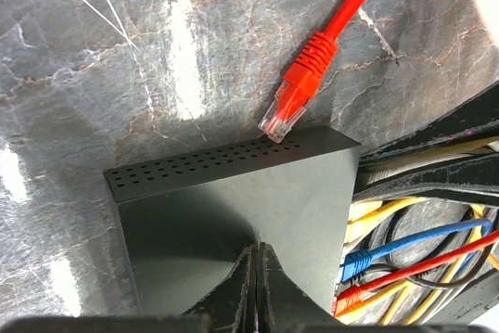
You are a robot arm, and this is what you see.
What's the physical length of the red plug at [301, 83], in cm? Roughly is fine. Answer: approximately 4 centimeters
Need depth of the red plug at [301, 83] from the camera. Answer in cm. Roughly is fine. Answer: approximately 14 centimeters
